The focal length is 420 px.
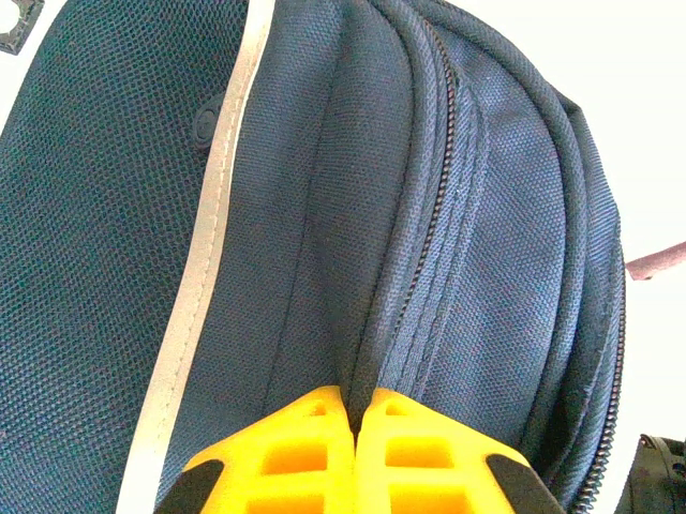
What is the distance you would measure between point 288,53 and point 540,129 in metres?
0.06

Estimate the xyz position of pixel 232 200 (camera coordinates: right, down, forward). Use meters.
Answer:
(-0.029, -0.014, 0.106)

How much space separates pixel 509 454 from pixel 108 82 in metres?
0.13

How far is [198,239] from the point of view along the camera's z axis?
108 millimetres

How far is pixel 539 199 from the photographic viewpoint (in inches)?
3.85

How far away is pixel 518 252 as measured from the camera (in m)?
0.10

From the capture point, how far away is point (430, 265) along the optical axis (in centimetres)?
8.6

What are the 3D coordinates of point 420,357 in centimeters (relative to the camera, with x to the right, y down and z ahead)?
(1.6, 2.2, 9.2)

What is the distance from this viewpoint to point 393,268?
0.08 meters

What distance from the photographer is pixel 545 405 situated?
0.324 ft

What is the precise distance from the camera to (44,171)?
0.12m

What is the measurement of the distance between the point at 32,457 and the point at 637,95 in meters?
0.61

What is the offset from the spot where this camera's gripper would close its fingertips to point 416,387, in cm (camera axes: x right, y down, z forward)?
(1.4, -0.6, -0.2)

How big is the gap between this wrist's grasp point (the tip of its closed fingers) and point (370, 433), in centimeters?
2.4

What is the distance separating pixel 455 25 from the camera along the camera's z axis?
10.6 centimetres

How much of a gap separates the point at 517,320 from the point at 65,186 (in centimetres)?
12.7

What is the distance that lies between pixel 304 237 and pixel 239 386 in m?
0.04

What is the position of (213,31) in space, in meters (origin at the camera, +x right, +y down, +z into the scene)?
(-0.036, -0.061, 0.112)

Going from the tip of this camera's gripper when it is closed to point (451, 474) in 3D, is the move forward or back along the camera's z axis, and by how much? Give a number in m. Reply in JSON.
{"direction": "back", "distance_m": 0.034}

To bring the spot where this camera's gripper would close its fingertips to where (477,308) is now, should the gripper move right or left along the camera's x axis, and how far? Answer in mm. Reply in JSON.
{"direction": "right", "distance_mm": 29}

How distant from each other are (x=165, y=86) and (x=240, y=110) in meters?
0.03

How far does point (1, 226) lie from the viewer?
11.9 centimetres
